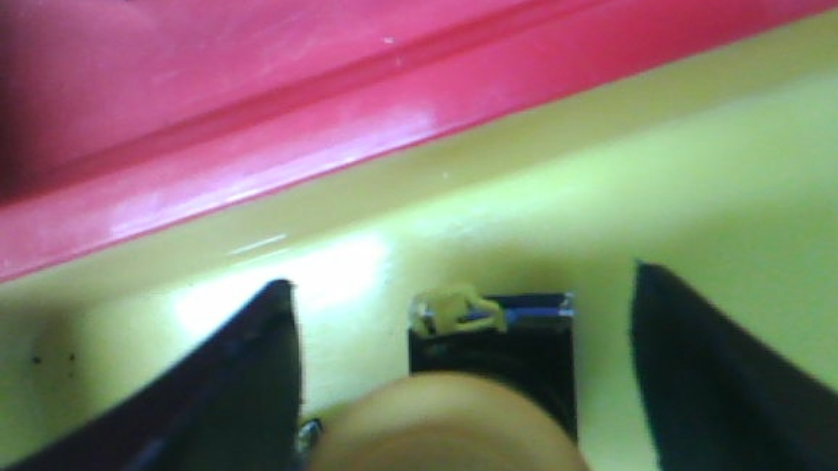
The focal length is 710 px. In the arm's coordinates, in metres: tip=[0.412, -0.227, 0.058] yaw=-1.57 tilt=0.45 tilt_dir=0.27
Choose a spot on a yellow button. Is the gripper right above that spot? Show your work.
Yellow button: pixel (451, 439)
Spot straight below the gripper: (477, 328)
Offset right in the picture ≈ 0.001 m
Offset up in the picture ≈ -0.007 m
Picture right, in the arm's axes = (cos(yaw), sin(yaw)) = (cos(-1.57), sin(-1.57)) = (0.001, -1.000)
Picture up, in the arm's axes = (-sin(yaw), cos(yaw)) = (1.000, 0.001)
Move = offset right * picture right + offset up * picture up = 0.001 * (0.001, -1.000) + (-0.007) * (1.000, 0.001) = (-0.007, -0.001) m
Target = tip + move = (0.412, -0.227) + (-0.007, -0.001) = (0.405, -0.228) m
Distance to move = sqrt((-0.007)^2 + (-0.001)^2) = 0.007 m
Lined up (within 0.02 m)? 0.007 < 0.02, so yes
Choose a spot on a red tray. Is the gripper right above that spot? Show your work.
Red tray: pixel (276, 26)
Spot straight below the gripper: (477, 328)
Offset right in the picture ≈ -0.049 m
Offset up in the picture ≈ 0.060 m
Picture right, in the arm's axes = (cos(yaw), sin(yaw)) = (cos(-1.57), sin(-1.57)) = (0.001, -1.000)
Picture up, in the arm's axes = (-sin(yaw), cos(yaw)) = (1.000, 0.001)
Move = offset right * picture right + offset up * picture up = -0.049 * (0.001, -1.000) + 0.060 * (1.000, 0.001) = (0.060, 0.049) m
Target = tip + move = (0.412, -0.227) + (0.060, 0.049) = (0.472, -0.178) m
Distance to move = sqrt(0.060^2 + 0.049^2) = 0.077 m
Lined up (within 0.02 m)? 0.077 >= 0.02, so no
